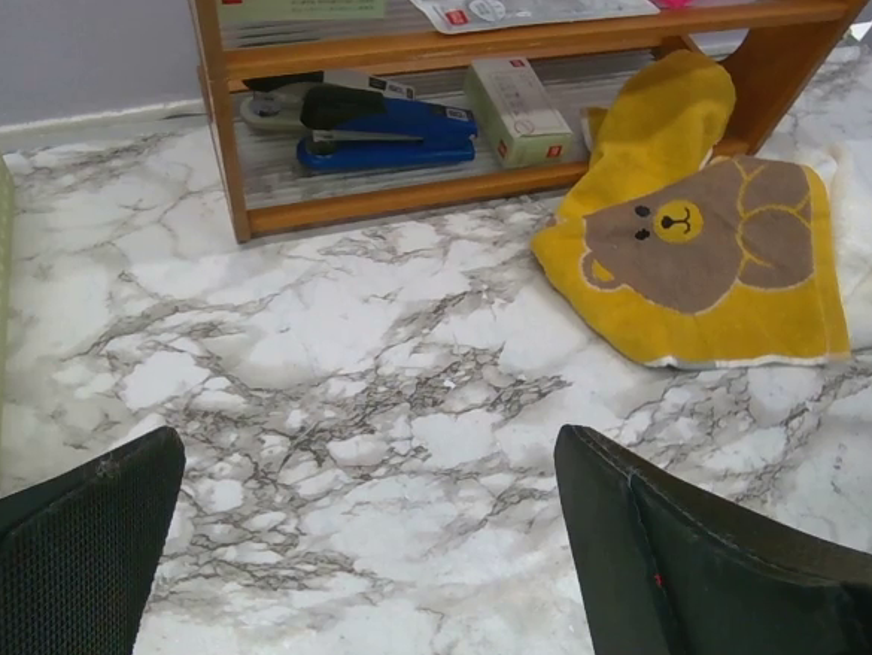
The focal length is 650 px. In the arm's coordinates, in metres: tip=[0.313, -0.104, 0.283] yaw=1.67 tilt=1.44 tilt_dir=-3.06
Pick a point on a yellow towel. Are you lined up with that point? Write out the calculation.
Yellow towel: at (684, 251)
Going straight down, the gripper lands at: (335, 637)
Error right in the picture ≈ 0.266 m
Error up in the picture ≈ 0.282 m
Picture right, in the arm's axes = (cos(yaw), sin(yaw)) = (cos(1.67), sin(1.67)) = (-0.099, 0.995)
Picture up, in the arm's axes = (-sin(yaw), cos(yaw)) = (-0.995, -0.099)
Move = error right × picture right + error up × picture up = 0.266 × (-0.099, 0.995) + 0.282 × (-0.995, -0.099) = (-0.307, 0.237) m
Target = tip + move = (0.313, -0.104) + (-0.307, 0.237) = (0.006, 0.133) m
Length of the move = √((-0.307)² + 0.237²) = 0.388 m
Lined up (within 0.02 m)? 0.388 ≥ 0.02, so no
